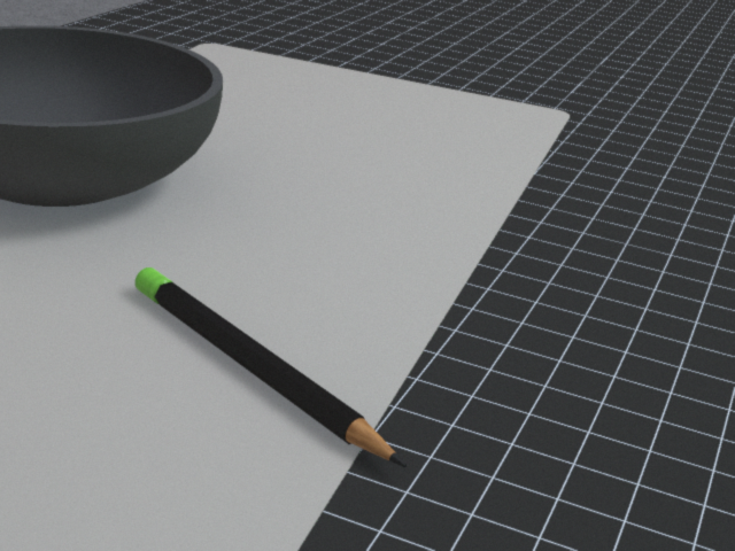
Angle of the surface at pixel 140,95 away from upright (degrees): 35°
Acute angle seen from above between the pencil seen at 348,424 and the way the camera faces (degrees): 45°
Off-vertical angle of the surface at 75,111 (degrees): 50°
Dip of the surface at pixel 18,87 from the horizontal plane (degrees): 52°
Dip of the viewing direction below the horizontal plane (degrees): 26°
